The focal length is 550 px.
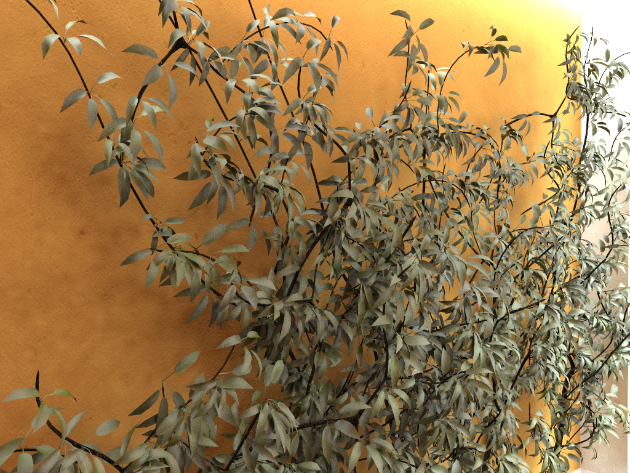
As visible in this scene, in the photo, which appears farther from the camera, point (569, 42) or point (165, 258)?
point (569, 42)

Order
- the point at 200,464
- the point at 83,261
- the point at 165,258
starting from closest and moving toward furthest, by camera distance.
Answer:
the point at 165,258 → the point at 200,464 → the point at 83,261

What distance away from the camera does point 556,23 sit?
2.86 m

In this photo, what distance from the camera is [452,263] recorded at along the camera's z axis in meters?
1.90

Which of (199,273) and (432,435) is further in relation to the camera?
(432,435)

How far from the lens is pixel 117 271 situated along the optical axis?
4.75 feet

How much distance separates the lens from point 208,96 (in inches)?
63.3

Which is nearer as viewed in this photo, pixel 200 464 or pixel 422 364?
pixel 200 464

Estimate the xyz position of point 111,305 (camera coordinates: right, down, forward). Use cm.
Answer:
(-54, 18, 144)

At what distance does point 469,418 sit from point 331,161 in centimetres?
94

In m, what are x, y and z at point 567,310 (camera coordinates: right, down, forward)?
(1.37, 0.40, 2.97)

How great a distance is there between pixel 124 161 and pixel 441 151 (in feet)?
4.38

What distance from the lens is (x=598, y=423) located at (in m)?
2.53

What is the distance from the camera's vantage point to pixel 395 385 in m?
1.71

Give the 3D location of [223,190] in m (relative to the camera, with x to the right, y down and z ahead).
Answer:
(-0.22, -0.11, 1.32)

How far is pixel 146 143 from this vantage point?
1.49 metres

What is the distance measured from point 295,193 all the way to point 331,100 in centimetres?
58

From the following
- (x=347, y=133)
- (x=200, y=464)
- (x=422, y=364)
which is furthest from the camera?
(x=347, y=133)

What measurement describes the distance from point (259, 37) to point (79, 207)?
2.53 feet

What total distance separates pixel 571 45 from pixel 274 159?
7.54 ft

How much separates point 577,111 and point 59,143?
2696 mm

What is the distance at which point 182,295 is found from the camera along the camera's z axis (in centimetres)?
140

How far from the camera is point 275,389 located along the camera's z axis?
5.80 feet
